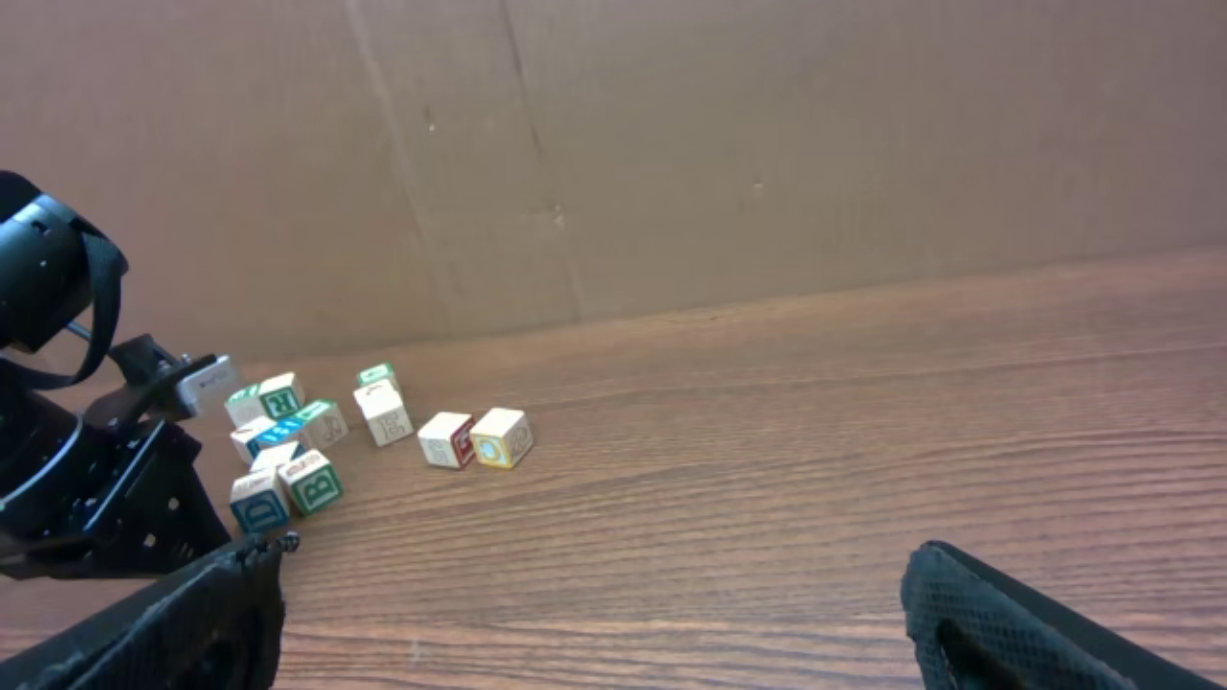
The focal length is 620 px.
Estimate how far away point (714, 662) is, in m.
0.275
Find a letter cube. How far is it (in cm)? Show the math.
Position in the image: (501, 434)
Edge pixels: (479, 460), (524, 415)
Size in pixels = sqrt((524 - 479)^2 + (460 - 415)^2) = 64 px
True size: about 4.6 cm
Distance = focal length * true size / size in pixels = 620 * 4.6 / 64 = 44.6 cm
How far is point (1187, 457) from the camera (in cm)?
32.4
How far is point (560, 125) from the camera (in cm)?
57.1
